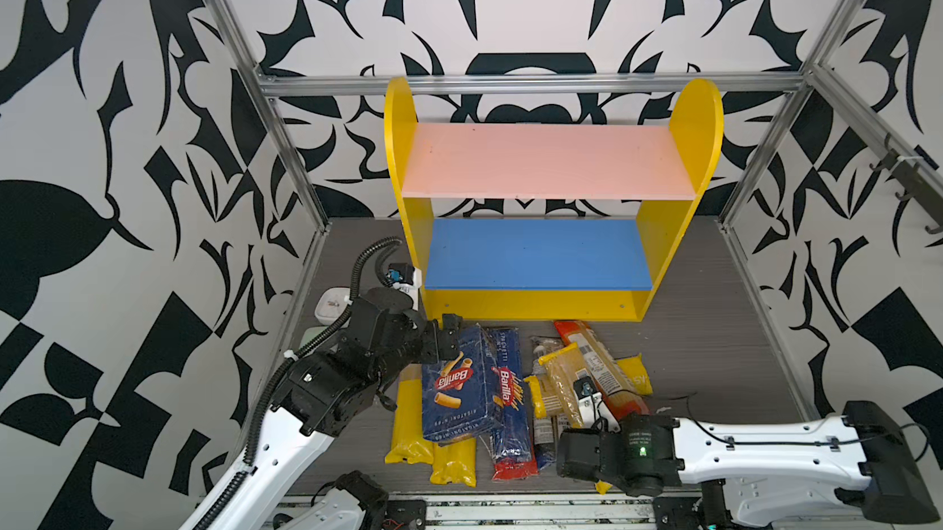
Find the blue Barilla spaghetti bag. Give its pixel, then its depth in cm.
(509, 443), 78.2 cm
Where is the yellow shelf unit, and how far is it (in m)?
(547, 222), 1.267 m
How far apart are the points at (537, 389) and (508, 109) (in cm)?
64.2
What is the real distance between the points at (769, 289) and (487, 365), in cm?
77.4
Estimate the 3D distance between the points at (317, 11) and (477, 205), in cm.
59.1
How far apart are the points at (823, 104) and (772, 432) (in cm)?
73.3
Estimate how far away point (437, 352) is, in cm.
60.7
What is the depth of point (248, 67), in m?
0.91
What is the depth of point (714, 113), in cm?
64.6
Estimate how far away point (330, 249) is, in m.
1.20
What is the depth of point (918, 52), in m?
0.71
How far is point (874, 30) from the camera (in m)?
0.79
